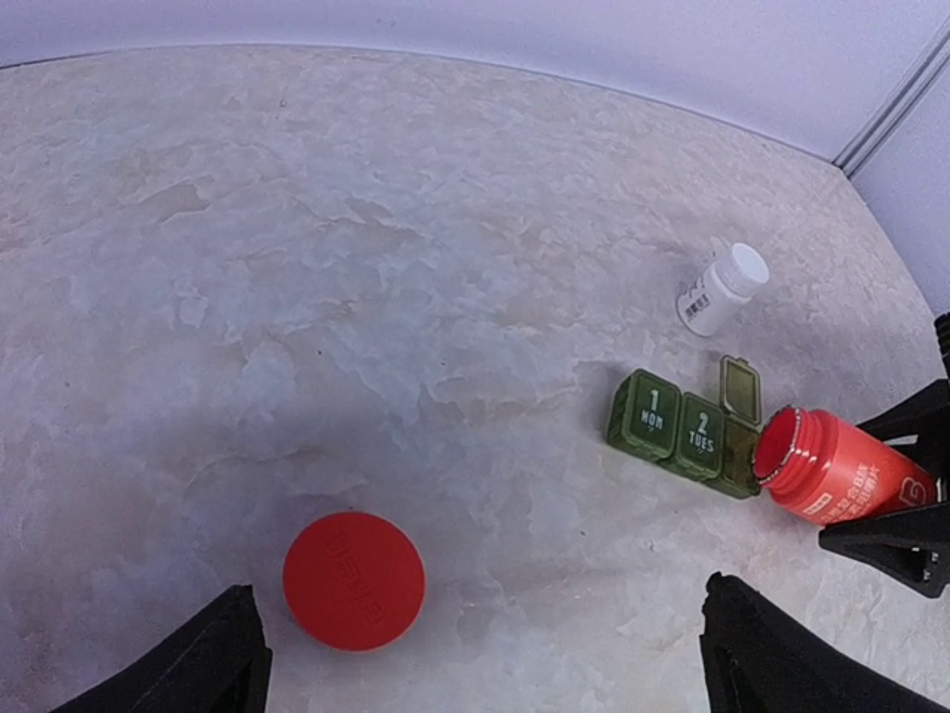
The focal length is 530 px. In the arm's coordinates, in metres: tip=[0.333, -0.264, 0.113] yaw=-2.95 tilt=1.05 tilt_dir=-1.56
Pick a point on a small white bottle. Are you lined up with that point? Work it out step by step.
Small white bottle: pixel (723, 288)
Where the gripper would land if lowered straight down: (408, 634)
Error right in the image ≈ 0.168 m
Error up in the image ≈ 0.172 m
Image right, in the arm's axes = (cos(yaw), sin(yaw)) = (cos(-2.95), sin(-2.95)) = (-0.982, -0.190)
Image up, in the arm's axes = (-sin(yaw), cos(yaw)) = (0.190, -0.982)
Move = error right × image right + error up × image up = 0.168 × (-0.982, -0.190) + 0.172 × (0.190, -0.982) = (-0.132, -0.201) m
Goal = tip + move = (0.333, -0.264) + (-0.132, -0.201) = (0.201, -0.465) m
Distance to move = √((-0.132)² + (-0.201)²) = 0.240 m
Lined up (within 0.02 m)? 0.240 ≥ 0.02, so no
